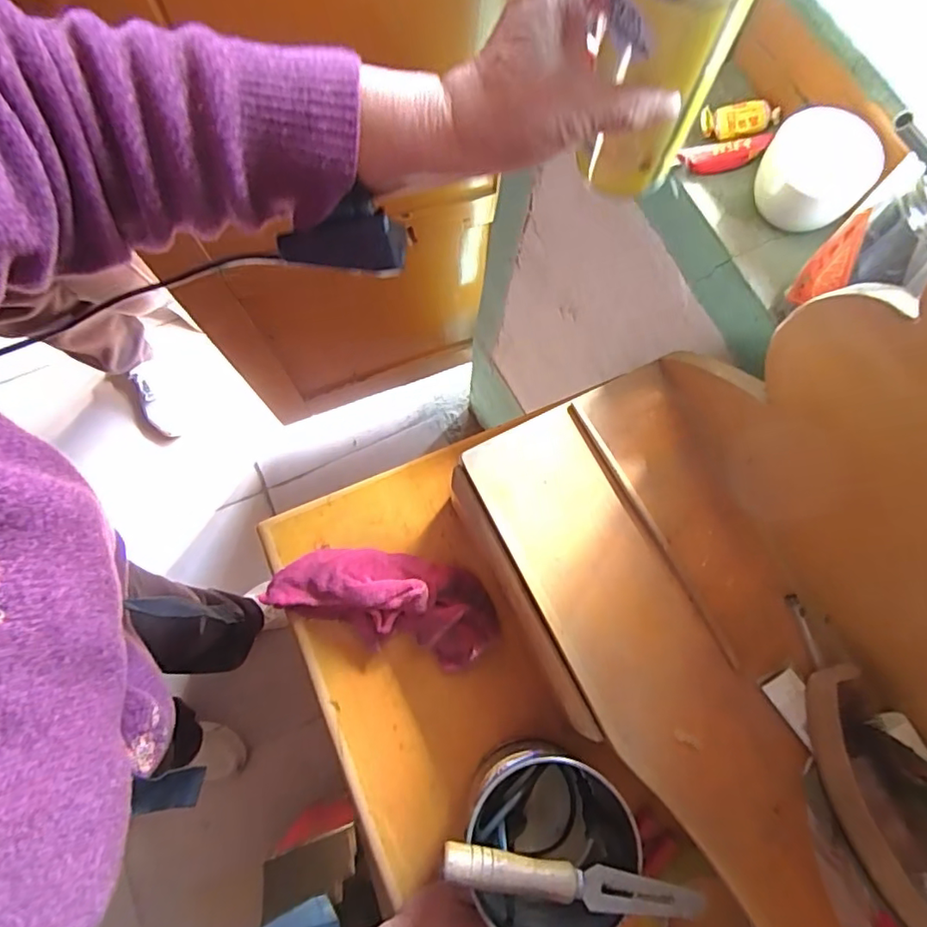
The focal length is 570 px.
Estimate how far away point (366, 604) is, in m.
0.482
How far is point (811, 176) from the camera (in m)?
0.369
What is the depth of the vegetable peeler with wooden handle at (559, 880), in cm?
34.7
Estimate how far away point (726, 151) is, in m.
0.418
